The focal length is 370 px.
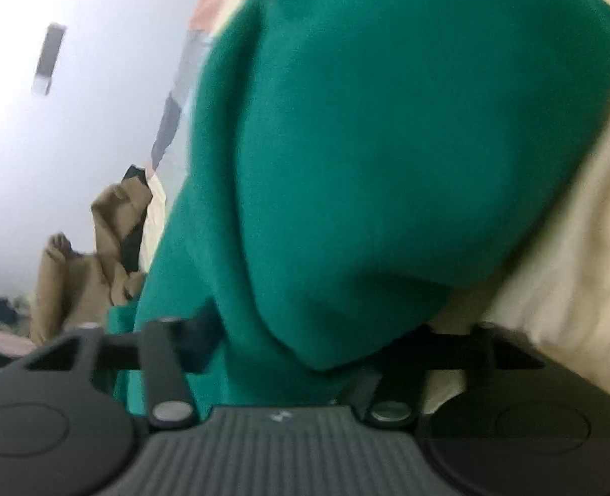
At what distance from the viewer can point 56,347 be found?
0.07m

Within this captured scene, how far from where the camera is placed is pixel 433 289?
86mm

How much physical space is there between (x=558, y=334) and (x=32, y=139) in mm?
2102

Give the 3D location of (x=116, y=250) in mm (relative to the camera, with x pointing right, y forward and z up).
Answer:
(-417, 754, -11)

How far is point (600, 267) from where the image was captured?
0.265 feet

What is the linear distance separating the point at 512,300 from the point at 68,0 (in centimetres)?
197.1

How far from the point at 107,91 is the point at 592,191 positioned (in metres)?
1.95

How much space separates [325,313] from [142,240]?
2.581 ft

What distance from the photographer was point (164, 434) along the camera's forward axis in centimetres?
5.1

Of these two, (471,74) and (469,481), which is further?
(471,74)

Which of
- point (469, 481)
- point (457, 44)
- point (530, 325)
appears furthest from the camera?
point (530, 325)

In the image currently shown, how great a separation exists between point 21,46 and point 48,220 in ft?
3.21

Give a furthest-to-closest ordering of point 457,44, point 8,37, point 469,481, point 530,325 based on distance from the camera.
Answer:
point 8,37, point 530,325, point 457,44, point 469,481

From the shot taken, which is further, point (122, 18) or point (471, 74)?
point (122, 18)

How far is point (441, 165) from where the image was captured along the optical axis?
7.8cm

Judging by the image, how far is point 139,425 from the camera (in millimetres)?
53

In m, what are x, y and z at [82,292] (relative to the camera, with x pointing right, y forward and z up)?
(-0.480, 0.704, -0.107)

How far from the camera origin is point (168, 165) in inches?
27.68

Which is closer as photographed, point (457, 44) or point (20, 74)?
point (457, 44)

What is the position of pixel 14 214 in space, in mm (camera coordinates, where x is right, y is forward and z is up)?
(-1636, 1636, 151)

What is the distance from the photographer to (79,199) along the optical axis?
1.77 metres

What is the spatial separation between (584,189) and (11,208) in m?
2.31

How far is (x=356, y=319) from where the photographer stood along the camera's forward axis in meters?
0.09
